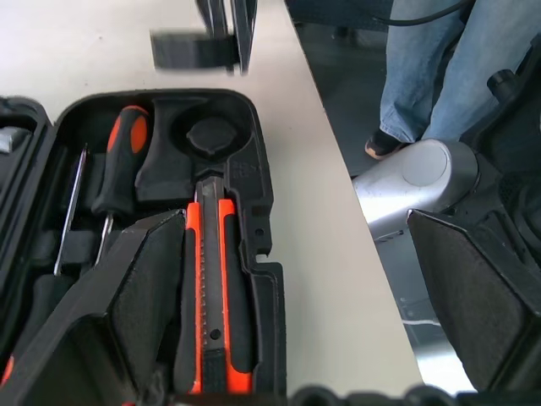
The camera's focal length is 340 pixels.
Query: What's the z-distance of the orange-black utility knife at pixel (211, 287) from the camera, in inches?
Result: Roughly 6.8 in.
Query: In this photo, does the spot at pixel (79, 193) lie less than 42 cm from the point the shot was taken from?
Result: Yes.
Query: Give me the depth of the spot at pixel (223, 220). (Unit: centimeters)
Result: About 19.2 cm.
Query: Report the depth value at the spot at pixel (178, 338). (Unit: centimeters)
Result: Looks like 16.7 cm.
